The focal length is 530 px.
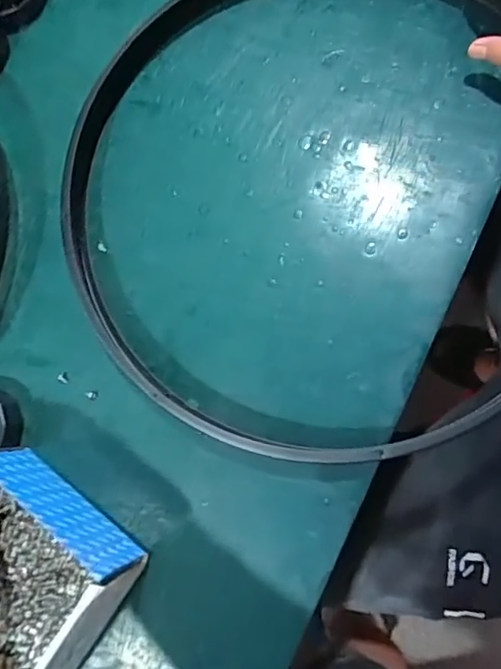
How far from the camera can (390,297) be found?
16.71 inches

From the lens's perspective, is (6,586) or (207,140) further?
(207,140)

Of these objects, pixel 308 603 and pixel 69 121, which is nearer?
pixel 308 603

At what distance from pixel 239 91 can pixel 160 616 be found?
423 millimetres

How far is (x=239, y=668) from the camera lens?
0.407m

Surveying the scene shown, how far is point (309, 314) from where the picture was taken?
433mm

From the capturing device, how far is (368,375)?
41.6 cm

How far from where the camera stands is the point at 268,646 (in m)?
0.403

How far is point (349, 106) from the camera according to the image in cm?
44.4

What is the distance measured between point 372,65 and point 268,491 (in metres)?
0.372

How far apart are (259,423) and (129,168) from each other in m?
0.251

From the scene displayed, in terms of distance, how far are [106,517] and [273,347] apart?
174 mm

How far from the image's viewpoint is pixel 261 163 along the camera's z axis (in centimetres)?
45.8

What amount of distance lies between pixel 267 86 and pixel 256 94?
1.3 cm

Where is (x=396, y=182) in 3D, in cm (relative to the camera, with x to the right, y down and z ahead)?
(12.4, -13.0, 42.5)

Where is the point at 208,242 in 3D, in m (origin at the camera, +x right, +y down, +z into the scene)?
(-0.035, -0.082, 0.458)

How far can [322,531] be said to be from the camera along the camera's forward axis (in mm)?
409

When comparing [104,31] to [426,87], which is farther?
[104,31]

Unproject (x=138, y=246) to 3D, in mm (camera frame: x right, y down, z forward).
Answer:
(-95, -79, 465)

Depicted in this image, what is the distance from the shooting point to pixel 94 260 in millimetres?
469

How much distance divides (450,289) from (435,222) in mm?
59
